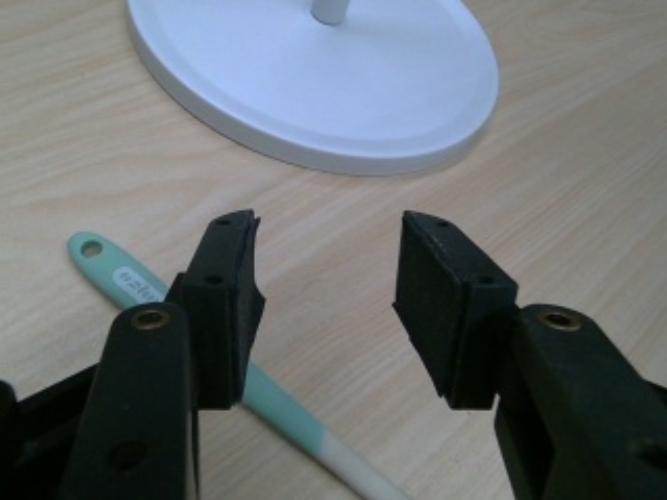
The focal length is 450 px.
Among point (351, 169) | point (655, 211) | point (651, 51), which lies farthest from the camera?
point (651, 51)

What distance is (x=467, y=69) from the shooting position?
10.45 inches

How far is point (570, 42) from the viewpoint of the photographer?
1.136 feet

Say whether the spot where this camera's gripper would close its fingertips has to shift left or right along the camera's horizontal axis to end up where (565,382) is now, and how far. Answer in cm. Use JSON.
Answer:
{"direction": "right", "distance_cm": 3.0}

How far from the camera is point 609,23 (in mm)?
384

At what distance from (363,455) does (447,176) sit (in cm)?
14.0

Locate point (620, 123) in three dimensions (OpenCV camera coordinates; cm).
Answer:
(18.5, -8.2, 30.7)

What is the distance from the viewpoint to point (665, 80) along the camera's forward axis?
0.36m

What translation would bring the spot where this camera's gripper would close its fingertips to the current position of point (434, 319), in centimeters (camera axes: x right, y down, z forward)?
(1.9, 1.2, -2.0)

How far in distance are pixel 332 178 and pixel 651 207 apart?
191 mm

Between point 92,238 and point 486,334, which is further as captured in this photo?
point 92,238

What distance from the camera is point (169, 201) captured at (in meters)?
0.17

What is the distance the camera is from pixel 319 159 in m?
0.20

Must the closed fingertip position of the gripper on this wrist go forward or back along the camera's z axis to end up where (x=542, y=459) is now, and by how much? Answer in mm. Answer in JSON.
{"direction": "back", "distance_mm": 41}

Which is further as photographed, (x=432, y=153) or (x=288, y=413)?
(x=432, y=153)

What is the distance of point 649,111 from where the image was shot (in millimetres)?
327

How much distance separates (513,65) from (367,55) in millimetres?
117

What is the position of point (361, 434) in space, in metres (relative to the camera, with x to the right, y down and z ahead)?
(0.009, 0.062, 0.153)

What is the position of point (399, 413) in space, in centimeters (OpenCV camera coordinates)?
(2.3, 5.7, 16.0)

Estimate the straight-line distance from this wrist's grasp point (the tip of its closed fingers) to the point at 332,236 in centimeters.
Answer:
7.8

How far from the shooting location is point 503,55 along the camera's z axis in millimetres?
308

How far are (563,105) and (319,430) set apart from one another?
26.2 cm

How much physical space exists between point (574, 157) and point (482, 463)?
0.626ft

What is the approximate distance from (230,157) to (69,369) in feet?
0.34

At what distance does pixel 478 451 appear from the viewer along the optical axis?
0.16 metres

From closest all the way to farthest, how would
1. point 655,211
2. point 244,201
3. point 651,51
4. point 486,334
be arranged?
point 486,334, point 244,201, point 655,211, point 651,51

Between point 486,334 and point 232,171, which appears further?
point 232,171
